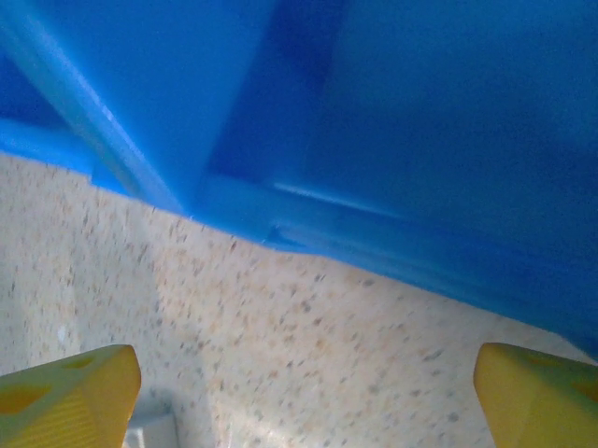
Question: I'm wondering how far point (322, 401) is from point (502, 49). [centimeters] Number only.
Answer: 14.3

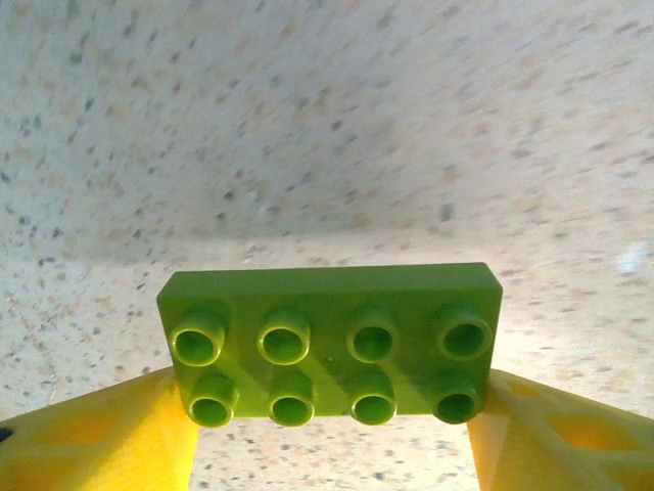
Question: I'm wondering how far point (629, 251) is from point (475, 440). [centimeters] Number only.
Answer: 8.5

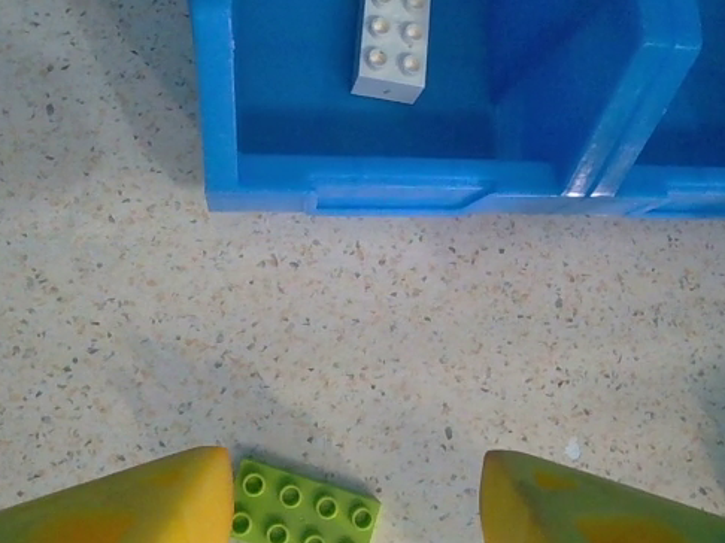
Question: I'm wondering how far point (692, 512) is from point (6, 66). [centimeters] Number only.
Answer: 29.7

